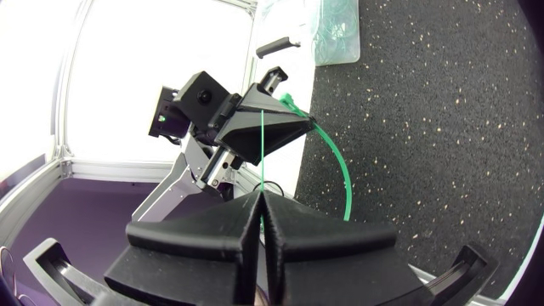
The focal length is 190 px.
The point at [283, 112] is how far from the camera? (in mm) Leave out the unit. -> 147
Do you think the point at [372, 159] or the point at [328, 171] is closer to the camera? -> point at [372, 159]
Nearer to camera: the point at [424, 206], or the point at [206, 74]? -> point at [206, 74]
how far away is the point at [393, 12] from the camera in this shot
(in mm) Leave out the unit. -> 257
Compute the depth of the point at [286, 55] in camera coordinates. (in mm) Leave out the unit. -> 579
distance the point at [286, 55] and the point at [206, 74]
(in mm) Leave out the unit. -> 465
